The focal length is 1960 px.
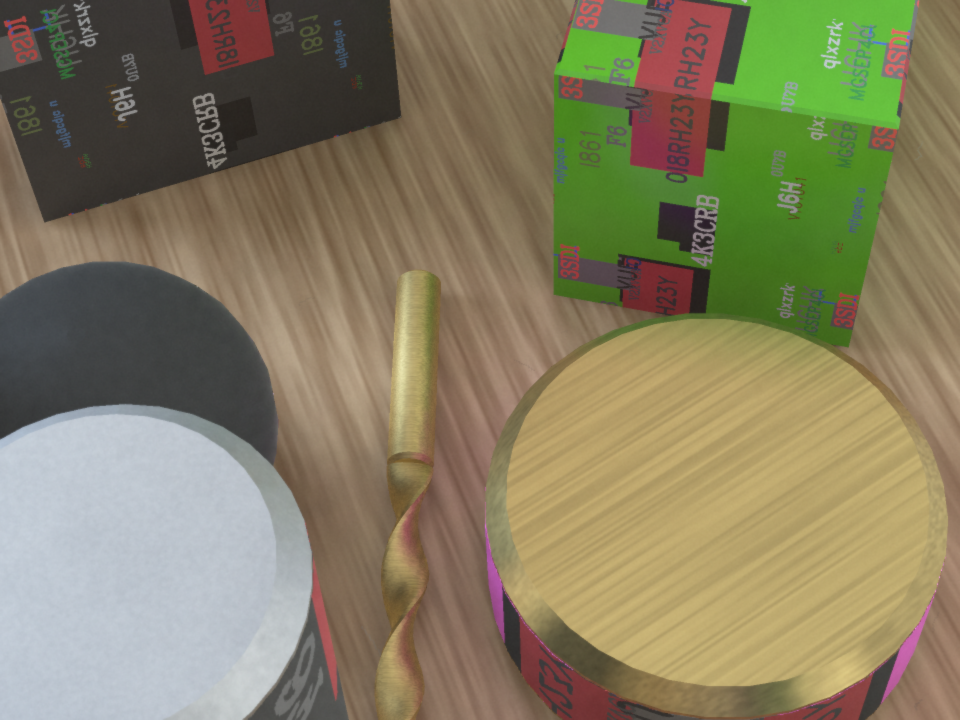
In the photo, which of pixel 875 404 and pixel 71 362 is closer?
pixel 71 362

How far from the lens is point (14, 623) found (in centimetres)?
23.9

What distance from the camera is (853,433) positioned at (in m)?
0.36

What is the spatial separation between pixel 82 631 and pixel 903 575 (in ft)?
0.54

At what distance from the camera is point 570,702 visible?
1.175ft

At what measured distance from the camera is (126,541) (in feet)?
0.80

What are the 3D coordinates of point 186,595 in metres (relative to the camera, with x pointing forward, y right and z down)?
(0.240, -0.036, 0.029)

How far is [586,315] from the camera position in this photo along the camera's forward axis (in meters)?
0.42

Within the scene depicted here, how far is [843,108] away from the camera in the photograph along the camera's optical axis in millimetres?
358

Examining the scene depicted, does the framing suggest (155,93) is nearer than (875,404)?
No

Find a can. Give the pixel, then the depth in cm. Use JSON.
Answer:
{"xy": [712, 527], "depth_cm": 35.5}

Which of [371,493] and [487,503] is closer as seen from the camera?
[487,503]

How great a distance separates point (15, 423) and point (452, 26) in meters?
0.17

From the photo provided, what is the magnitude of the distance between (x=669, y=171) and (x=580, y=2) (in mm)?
37

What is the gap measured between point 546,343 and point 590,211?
35mm

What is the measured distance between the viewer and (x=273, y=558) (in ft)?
0.80

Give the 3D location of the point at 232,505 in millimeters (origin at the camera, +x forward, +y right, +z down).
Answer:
(247, -31, 18)

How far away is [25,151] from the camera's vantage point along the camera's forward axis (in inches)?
16.55
